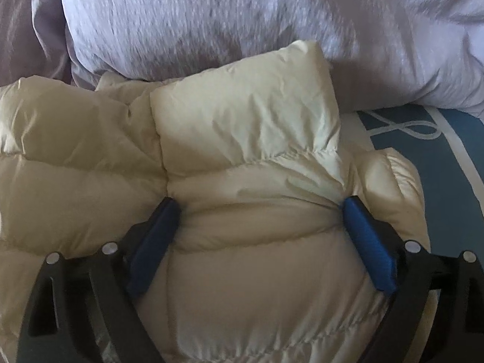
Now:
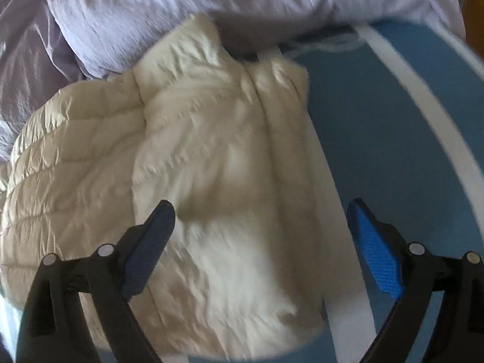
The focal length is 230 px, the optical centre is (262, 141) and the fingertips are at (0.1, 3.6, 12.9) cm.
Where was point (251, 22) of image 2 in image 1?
[361, 78]
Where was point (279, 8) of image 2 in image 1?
[395, 71]
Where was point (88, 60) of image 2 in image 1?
[81, 39]
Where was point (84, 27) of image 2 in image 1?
out of view
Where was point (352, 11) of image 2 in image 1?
[443, 97]
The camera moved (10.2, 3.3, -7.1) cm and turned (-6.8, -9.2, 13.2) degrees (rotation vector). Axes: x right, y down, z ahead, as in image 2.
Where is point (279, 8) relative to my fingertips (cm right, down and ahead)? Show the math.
Match in image 1: (395, 71)
Lens distortion: too large to triangulate
Depth ≈ 19.8 cm
Right of the camera ≈ 1.7 cm
Down from the camera ≈ -13.0 cm
From the fingertips = (right, down, depth) - fingertips = (1.7, -13.0, 19.8) - (0.1, 3.6, 12.9) = (1.6, -16.6, 6.9) cm
Is that point where the fingertips would close? no
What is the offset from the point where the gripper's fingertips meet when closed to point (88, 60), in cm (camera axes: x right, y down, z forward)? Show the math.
Match in image 1: (81, 39)
Lens distortion: too large to triangulate
Depth ≈ 20.3 cm
Right of the camera ≈ -20.7 cm
Down from the camera ≈ -9.6 cm
From the fingertips = (right, down, depth) - fingertips = (-20.7, -9.6, 20.3) - (0.1, 3.6, 12.9) = (-20.8, -13.2, 7.4) cm
Is that point where the fingertips would close? no
